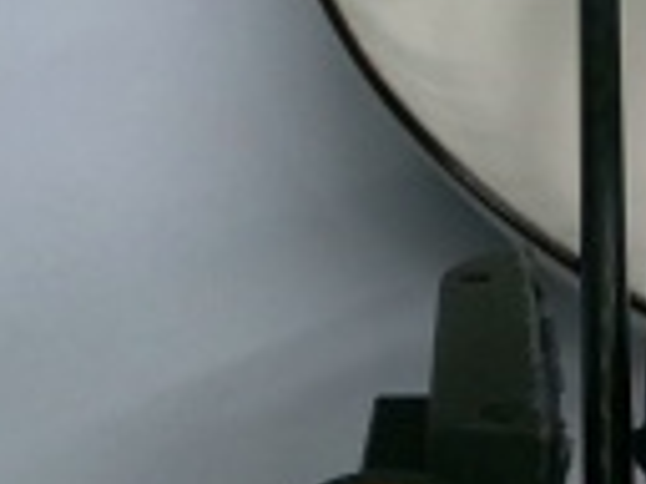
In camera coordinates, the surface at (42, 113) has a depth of 0.17 metres.
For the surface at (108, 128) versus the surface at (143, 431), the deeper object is the surface at (108, 128).
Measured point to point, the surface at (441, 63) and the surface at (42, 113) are 0.06 metres apart.
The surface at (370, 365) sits 0.15 metres from the camera.
